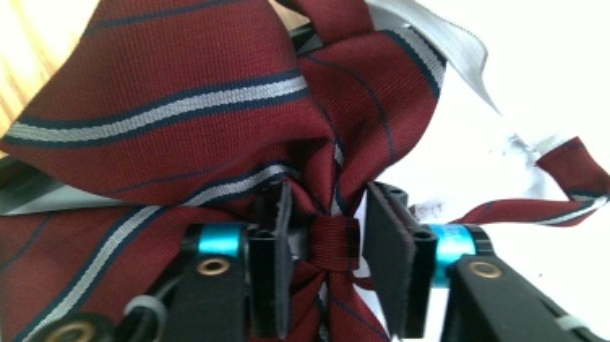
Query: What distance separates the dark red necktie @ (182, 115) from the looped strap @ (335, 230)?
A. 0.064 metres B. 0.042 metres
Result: B
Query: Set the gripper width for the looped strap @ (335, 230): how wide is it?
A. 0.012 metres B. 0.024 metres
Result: A
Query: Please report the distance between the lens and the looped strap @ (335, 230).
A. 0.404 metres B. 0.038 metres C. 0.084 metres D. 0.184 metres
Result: C
